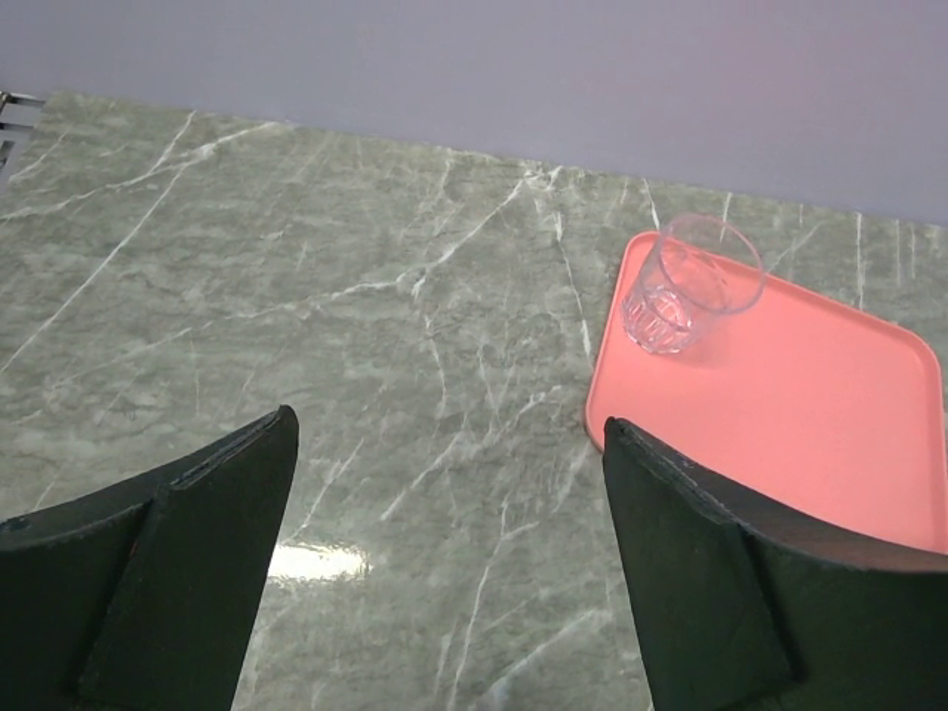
I need the approach-axis distance from the fingertips to the salmon-pink rounded-corner tray located at (808, 399). I need it in cm. A rough figure will do.
21cm
Which side would I find the salmon-pink rounded-corner tray located at (808, 399) on relative to my fingers, left or right?
right
